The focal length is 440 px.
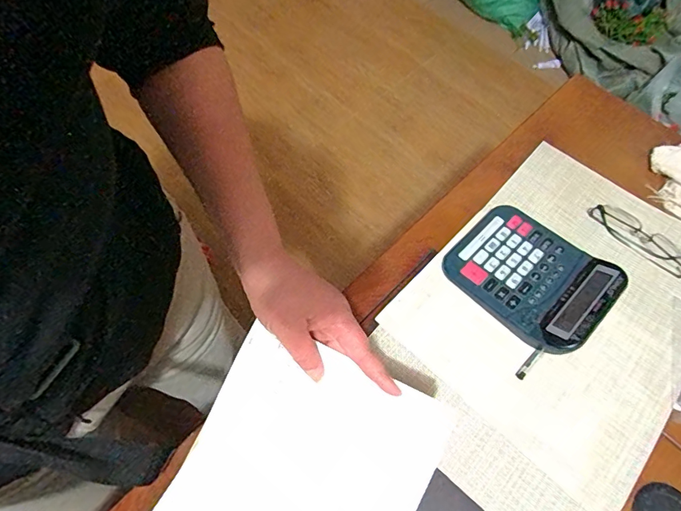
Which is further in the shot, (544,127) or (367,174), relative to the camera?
(367,174)

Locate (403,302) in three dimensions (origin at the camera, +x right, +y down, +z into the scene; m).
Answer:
(0.074, 0.055, 0.514)

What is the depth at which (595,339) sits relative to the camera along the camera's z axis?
474 mm

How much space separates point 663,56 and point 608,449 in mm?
1550

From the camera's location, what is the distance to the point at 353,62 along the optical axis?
1.70 metres

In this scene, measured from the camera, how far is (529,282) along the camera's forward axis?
19.42 inches

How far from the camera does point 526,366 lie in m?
0.47

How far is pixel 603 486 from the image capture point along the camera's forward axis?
41.3 centimetres

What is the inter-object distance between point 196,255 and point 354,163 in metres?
1.04

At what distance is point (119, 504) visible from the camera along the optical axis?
1.433ft

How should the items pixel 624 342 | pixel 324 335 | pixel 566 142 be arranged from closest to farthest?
pixel 324 335
pixel 624 342
pixel 566 142

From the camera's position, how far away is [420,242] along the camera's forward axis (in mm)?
549

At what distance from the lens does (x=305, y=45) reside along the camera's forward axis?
173.2 centimetres

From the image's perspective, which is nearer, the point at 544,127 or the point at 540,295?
the point at 540,295

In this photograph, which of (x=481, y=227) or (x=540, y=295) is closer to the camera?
(x=540, y=295)

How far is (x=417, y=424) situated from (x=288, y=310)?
0.15m

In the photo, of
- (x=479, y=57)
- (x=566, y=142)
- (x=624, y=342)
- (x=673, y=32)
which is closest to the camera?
(x=624, y=342)

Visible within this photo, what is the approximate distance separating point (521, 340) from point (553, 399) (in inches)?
2.71

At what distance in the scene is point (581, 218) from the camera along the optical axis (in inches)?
21.77

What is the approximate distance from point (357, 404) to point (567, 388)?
0.24 meters

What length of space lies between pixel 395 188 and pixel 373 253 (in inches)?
10.11

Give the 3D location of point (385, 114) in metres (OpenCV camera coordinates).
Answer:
(0.167, -0.513, 1.597)

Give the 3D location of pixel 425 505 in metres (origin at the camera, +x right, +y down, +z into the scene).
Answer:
(0.083, 0.243, 0.422)
